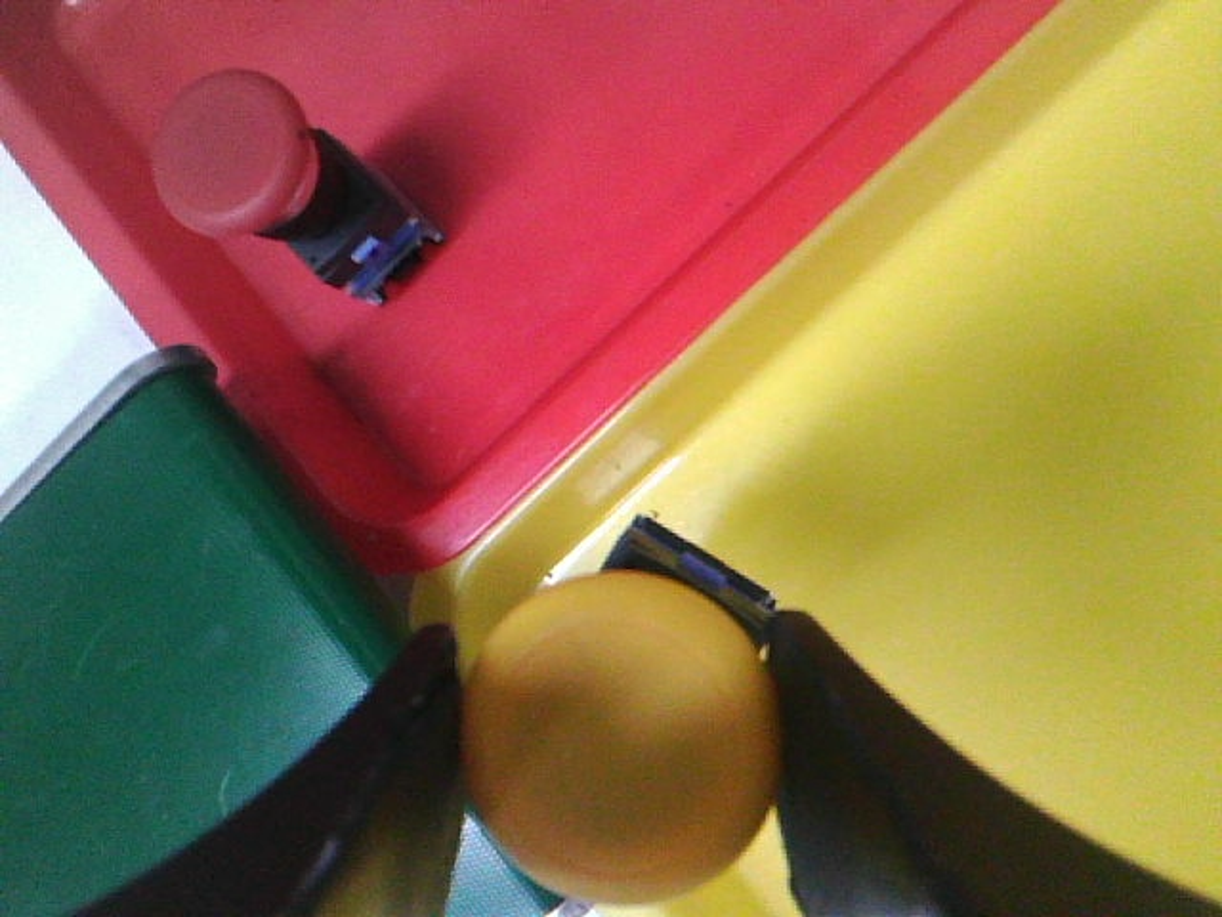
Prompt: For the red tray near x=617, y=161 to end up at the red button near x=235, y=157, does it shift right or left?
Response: left

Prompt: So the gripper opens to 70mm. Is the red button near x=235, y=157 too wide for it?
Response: No.

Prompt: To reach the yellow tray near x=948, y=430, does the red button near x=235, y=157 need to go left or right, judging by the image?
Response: right

